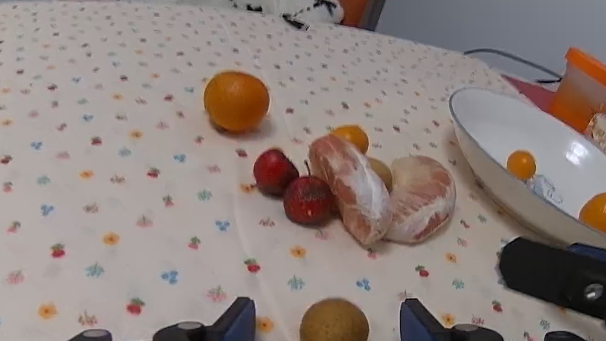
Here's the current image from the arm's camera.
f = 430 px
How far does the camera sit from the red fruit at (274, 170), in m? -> 0.222
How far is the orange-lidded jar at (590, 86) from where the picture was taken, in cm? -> 47.4
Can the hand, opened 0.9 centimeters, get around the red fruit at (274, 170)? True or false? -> False
